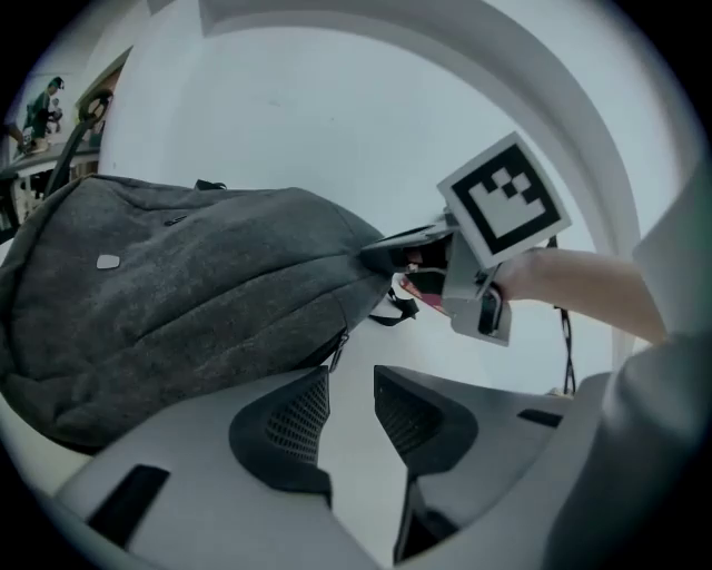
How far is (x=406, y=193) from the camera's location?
364 mm

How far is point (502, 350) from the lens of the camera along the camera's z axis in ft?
1.405

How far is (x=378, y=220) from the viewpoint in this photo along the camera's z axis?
1.305ft

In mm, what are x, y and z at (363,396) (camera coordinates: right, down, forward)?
(10, 151, 200)

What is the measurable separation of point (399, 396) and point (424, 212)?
0.410m

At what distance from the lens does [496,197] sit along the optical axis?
2.95 inches

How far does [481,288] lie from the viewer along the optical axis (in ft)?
0.341

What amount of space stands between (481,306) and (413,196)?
33.5 cm

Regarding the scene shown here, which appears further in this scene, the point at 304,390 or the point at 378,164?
the point at 378,164

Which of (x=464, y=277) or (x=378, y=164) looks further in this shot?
(x=378, y=164)

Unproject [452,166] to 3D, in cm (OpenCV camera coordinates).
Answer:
(23.1, -28.2, 32.2)

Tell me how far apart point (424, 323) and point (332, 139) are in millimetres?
484

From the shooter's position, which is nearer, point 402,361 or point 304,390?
point 304,390

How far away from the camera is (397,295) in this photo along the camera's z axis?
0.421 m

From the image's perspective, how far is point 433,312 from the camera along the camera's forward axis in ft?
1.383

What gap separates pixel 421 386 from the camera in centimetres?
6.8

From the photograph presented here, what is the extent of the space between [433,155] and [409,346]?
1.406 feet

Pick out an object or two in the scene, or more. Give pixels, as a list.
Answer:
- dark grey fabric backpack (189, 301)
